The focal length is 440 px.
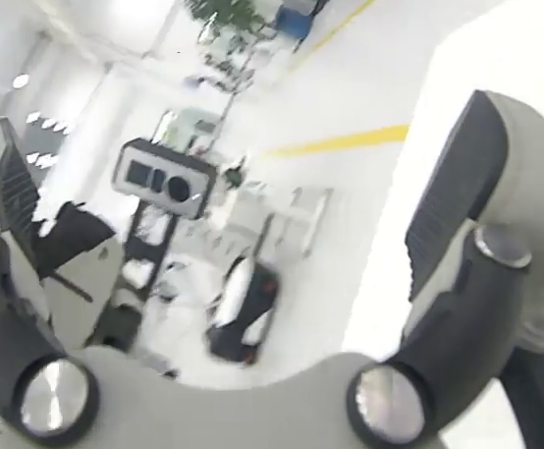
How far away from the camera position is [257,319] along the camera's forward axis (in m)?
3.325

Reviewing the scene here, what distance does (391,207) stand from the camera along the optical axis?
759mm

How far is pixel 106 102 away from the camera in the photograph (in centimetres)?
748.9

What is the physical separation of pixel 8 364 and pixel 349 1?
15.833 feet

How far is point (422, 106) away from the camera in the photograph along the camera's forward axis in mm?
751

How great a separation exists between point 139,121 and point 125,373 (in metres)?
8.150

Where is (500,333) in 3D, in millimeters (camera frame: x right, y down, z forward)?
(34, 14, 78)

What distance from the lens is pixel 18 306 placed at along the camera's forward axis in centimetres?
7.7

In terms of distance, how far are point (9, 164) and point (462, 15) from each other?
2.496 metres

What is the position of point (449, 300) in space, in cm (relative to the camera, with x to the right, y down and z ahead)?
(2.8, 1.0, 8.0)

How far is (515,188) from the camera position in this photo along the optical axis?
0.282 ft

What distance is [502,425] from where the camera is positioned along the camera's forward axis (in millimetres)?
470

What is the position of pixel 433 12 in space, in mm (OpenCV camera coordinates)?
(960, -1240, 2423)

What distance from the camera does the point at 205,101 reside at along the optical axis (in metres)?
7.732

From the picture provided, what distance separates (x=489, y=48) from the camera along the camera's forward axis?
616 mm
